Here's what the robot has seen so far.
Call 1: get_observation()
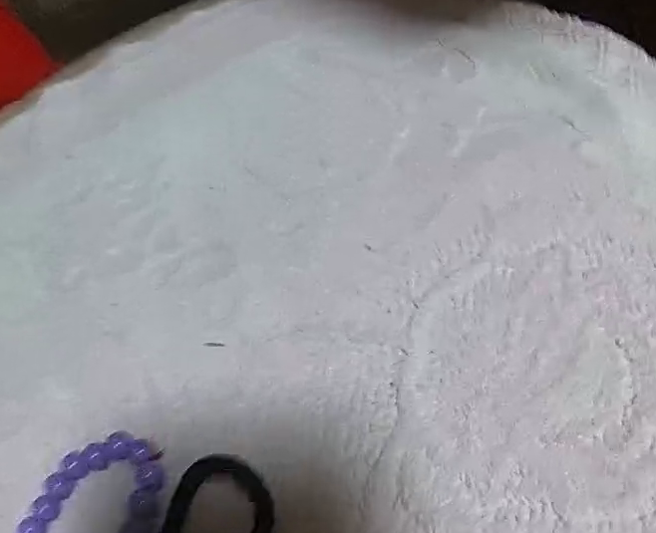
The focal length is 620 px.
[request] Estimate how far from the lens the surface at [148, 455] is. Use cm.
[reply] Maybe 18.3 cm.
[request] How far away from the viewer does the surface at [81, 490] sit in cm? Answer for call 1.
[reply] Roughly 18.0 cm.
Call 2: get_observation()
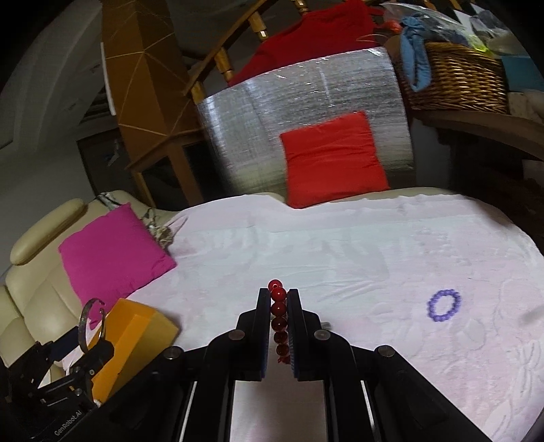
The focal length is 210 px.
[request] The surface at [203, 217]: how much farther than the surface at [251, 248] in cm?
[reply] Just about 20.0 cm.
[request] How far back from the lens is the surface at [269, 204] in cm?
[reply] Approximately 70.2 cm.
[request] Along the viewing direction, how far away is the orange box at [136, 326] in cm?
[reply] 37.9 cm, roughly.
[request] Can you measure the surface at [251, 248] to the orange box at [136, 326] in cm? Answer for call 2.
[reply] It's about 36.0 cm.
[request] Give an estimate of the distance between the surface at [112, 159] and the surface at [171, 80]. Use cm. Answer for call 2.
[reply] Just about 385.8 cm.
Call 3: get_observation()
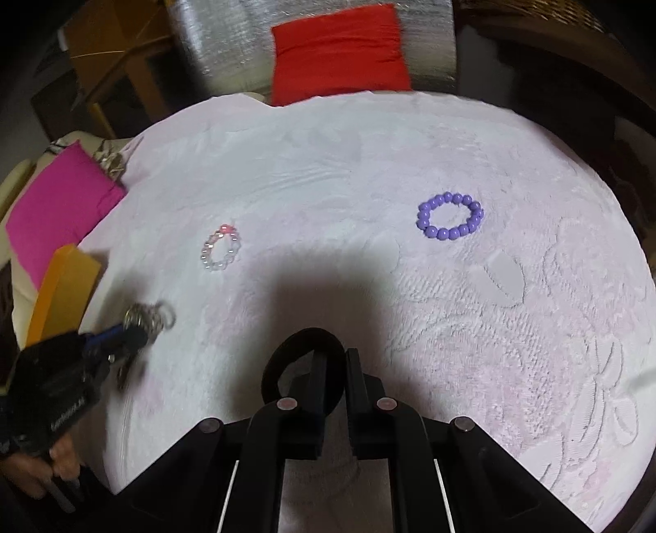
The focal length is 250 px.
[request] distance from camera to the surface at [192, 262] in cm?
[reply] It's 21.2 cm away.
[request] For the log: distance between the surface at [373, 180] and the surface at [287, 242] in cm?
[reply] That's roughly 10.2 cm.
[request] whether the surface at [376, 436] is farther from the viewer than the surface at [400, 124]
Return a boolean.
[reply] False
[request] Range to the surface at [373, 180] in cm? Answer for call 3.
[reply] Maybe 22.1 cm.
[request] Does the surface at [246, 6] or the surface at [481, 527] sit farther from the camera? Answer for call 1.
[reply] The surface at [246, 6] is more distant.
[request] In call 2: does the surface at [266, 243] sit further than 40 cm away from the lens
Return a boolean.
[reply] True
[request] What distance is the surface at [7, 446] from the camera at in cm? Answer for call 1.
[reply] About 20.1 cm from the camera.
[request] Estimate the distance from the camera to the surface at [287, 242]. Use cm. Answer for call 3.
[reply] 19.6 cm or so.
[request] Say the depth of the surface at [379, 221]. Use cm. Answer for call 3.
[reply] It's about 19.2 cm away.
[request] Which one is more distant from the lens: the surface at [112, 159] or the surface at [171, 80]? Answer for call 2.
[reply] That would be the surface at [112, 159].
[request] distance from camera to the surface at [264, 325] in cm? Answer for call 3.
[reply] The camera is 16.2 cm from the surface at [264, 325].
